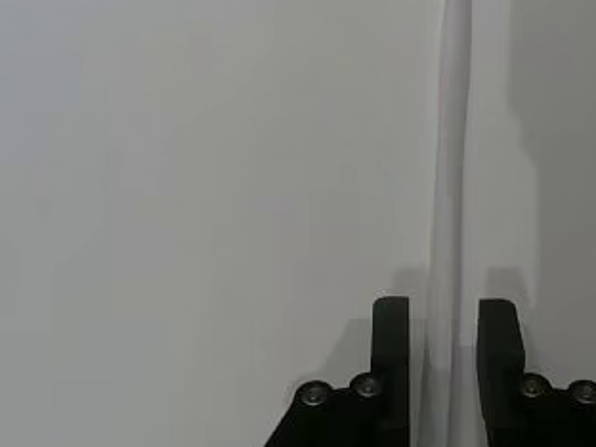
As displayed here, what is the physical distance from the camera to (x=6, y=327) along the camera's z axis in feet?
0.611

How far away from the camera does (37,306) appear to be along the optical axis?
0.617 feet

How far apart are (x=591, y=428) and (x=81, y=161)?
143 mm

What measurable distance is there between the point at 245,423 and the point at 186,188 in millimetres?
62

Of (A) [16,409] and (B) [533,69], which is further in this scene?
(B) [533,69]

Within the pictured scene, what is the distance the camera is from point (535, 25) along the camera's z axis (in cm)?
23.5

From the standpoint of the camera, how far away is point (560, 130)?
208mm

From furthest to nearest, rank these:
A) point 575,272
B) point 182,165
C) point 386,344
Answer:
point 182,165 > point 575,272 > point 386,344

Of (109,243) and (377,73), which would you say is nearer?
(109,243)

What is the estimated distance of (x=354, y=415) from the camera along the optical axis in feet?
0.489

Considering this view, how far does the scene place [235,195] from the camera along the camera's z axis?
0.653 ft

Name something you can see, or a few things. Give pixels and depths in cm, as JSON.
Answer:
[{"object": "straw", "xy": [451, 130], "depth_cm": 20.9}]

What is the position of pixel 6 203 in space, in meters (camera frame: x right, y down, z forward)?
(-0.073, -0.006, 0.204)

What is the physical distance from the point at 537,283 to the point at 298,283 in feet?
0.192

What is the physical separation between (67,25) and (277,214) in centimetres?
9.7

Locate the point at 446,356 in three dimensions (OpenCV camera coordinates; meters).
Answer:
(0.036, 0.032, 0.179)

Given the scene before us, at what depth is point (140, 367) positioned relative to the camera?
18.1 cm

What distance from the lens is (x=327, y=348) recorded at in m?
0.180
